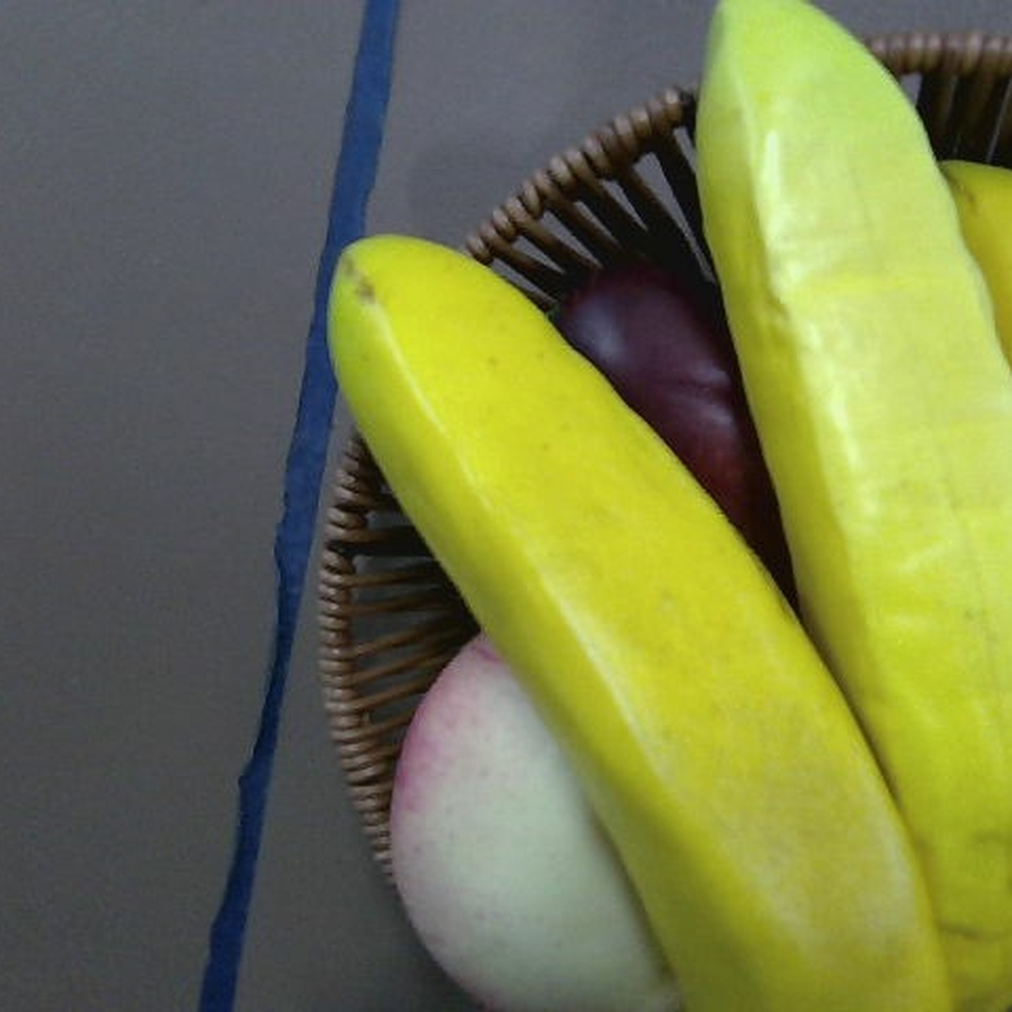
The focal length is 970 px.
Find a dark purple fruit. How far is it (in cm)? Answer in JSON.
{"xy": [646, 325], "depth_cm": 17.5}
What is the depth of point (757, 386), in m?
0.15
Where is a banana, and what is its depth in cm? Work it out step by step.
Location: (698, 715)
Endpoints: (531, 694), (760, 563)
Span in pixels = sqrt((760 - 531)**2 + (694 - 563)**2) = 264 px
True span ~ 3.9 cm
Distance = focal length * true span / span in pixels = 970 * 3.9 / 264 = 14.3 cm
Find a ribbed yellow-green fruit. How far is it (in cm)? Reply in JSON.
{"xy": [899, 448], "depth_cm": 13.6}
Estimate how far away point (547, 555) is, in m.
0.14
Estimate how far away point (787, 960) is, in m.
0.13
